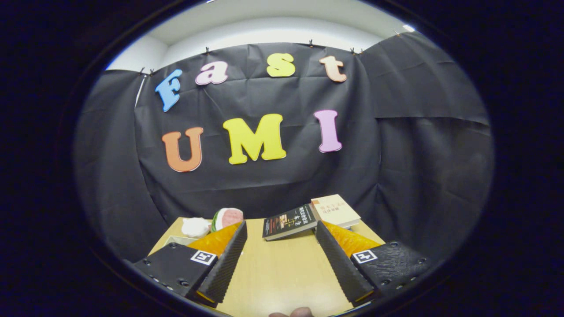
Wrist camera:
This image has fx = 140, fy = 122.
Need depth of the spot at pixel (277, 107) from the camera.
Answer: 82 cm
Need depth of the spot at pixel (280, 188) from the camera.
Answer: 88 cm
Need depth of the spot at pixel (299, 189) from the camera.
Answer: 90 cm
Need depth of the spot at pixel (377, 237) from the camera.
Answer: 46 cm
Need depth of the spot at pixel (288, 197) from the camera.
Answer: 90 cm
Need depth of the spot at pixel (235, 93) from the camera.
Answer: 76 cm
